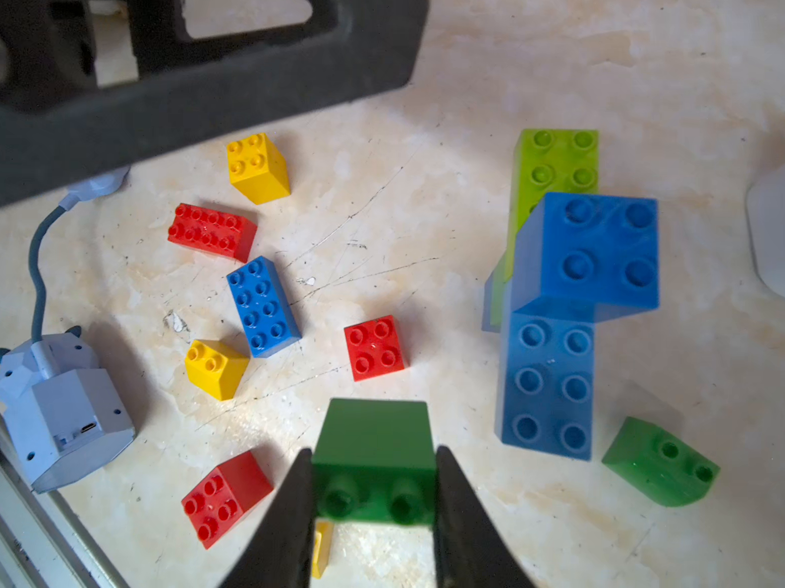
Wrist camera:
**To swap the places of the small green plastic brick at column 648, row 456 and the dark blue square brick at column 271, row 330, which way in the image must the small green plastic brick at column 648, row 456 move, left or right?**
Left.

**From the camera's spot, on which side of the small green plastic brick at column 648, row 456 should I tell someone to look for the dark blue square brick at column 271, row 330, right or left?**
Left.

